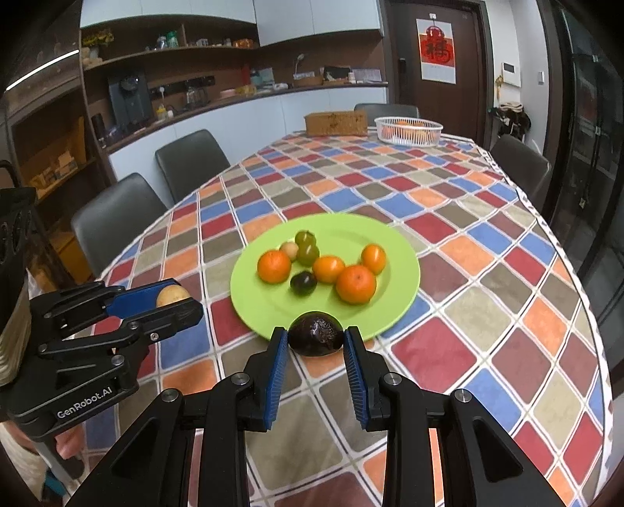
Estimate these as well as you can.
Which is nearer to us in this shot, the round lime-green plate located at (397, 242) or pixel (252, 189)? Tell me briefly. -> The round lime-green plate located at (397, 242) is the nearer one.
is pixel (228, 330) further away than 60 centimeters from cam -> Nope
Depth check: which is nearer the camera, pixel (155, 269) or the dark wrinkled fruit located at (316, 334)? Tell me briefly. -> The dark wrinkled fruit located at (316, 334), it seems.
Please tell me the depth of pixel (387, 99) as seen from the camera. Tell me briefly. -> 151.0 centimeters from the camera.
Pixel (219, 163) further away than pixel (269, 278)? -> Yep
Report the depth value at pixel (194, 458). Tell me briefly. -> It's roughly 13.9 centimeters from the lens.
